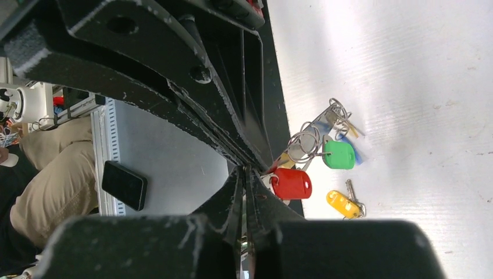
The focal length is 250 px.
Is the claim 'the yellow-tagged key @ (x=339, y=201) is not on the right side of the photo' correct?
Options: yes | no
no
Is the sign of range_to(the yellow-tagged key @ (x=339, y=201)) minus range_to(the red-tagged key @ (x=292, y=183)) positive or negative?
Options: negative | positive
positive
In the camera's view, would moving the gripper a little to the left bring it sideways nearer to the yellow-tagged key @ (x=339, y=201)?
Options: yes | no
no
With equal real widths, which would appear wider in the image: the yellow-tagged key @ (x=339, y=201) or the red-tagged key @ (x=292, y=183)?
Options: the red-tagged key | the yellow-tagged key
the red-tagged key
